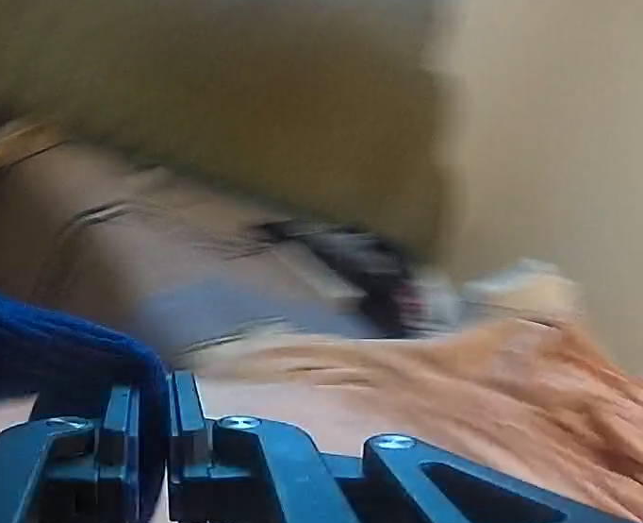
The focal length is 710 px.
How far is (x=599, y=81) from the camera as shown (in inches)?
95.29

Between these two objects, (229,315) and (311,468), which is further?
(229,315)

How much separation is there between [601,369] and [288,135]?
0.963 meters

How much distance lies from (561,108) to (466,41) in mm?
574

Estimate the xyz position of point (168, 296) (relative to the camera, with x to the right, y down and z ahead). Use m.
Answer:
(-0.181, 0.042, 0.824)

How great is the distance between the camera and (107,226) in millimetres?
925

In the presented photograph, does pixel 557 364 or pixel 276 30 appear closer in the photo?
pixel 557 364

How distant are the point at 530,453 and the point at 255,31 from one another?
1.052 metres

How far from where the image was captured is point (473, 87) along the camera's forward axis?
226.5 cm

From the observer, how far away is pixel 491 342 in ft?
3.184

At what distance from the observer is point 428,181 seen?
2220 mm

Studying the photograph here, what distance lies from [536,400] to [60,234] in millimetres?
692

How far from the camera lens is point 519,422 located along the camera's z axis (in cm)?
84.3

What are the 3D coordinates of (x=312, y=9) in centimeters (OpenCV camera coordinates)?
(-0.5, -56.7, 154.5)

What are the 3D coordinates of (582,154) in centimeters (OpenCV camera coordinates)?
(95.7, -36.3, 241.6)

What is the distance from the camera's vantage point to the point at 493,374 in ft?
3.052

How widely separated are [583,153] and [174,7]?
167.6cm

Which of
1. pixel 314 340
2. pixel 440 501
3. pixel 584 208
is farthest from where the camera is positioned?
pixel 584 208

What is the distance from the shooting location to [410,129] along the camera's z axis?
2025mm

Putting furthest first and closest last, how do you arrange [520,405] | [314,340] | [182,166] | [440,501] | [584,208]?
1. [584,208]
2. [182,166]
3. [520,405]
4. [314,340]
5. [440,501]

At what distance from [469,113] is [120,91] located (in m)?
1.365

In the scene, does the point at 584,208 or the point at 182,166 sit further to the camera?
the point at 584,208

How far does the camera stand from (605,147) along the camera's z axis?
93.40 inches
